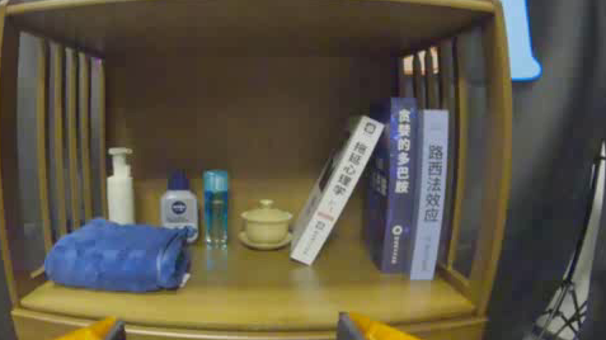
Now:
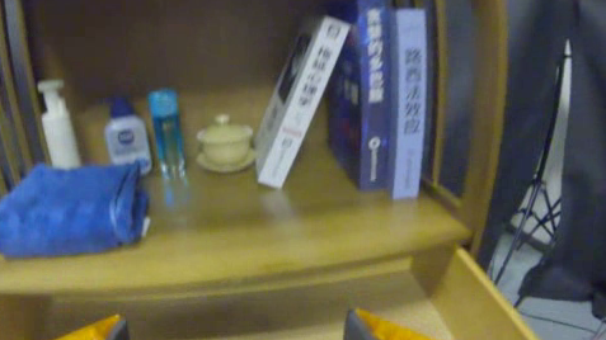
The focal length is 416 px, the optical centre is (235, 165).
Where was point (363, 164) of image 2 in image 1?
[386, 248]
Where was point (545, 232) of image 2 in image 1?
[571, 331]
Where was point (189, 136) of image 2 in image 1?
[235, 215]
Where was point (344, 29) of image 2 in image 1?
[379, 128]
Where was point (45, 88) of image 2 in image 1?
[114, 152]
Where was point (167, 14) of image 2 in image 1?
[231, 102]
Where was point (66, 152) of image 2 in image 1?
[124, 213]
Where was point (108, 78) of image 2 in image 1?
[170, 153]
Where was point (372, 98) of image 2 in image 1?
[398, 189]
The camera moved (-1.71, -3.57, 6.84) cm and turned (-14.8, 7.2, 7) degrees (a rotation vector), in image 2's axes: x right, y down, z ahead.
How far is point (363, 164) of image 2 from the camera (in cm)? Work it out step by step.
In image 1: (386, 248)
Lens distortion: too large to triangulate
Estimated depth ≈ 50.4 cm
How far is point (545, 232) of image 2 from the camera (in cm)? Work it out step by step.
In image 1: (571, 331)
Lens distortion: too large to triangulate
Estimated depth ≈ 116.2 cm
